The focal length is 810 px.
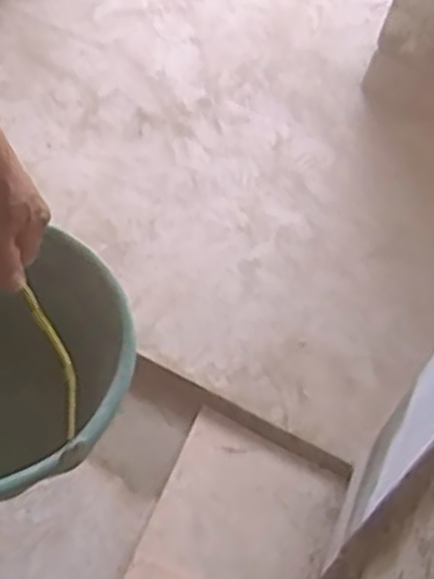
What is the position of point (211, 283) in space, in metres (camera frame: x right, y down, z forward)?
(-0.009, -0.013, 1.345)

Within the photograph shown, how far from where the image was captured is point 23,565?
108.5 cm

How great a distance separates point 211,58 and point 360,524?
0.988 m

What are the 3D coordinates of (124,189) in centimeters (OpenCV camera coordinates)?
(-16.4, -17.9, 140.7)

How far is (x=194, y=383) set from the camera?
124.2cm

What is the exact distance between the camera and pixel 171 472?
1.178m

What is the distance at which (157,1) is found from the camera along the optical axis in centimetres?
170.3

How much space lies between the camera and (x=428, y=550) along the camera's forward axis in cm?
73.8

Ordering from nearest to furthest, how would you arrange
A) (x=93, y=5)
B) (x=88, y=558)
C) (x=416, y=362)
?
(x=88, y=558), (x=416, y=362), (x=93, y=5)

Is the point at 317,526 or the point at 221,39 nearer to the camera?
the point at 317,526

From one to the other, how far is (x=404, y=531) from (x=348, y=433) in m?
0.368

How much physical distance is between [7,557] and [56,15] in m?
1.068

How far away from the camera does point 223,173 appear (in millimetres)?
1475

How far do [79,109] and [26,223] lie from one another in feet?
2.940

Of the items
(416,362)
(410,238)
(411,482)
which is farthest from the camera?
(410,238)

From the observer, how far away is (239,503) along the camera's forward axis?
1162 millimetres

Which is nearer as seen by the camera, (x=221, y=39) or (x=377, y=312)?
(x=377, y=312)

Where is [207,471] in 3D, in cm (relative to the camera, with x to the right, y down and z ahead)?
(-1.5, 24.8, 118.2)

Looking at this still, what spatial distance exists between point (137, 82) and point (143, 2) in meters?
0.276

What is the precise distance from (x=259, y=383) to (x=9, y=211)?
721 millimetres

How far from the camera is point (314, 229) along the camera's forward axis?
4.603 feet

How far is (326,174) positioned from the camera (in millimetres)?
1451

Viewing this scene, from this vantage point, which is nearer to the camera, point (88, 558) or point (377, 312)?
point (88, 558)
